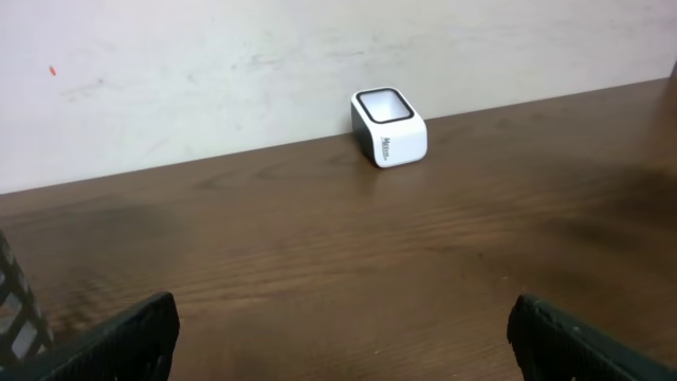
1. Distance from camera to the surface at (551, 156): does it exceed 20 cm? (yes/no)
Yes.
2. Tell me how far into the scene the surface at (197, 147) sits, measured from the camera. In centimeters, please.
~57.5 cm.
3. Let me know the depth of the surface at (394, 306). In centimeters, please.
~30.2 cm.
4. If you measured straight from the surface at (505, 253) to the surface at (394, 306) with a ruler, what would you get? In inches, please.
~5.3 in.
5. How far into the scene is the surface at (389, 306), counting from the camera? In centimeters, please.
~30.2 cm.
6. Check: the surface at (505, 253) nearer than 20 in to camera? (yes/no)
Yes.
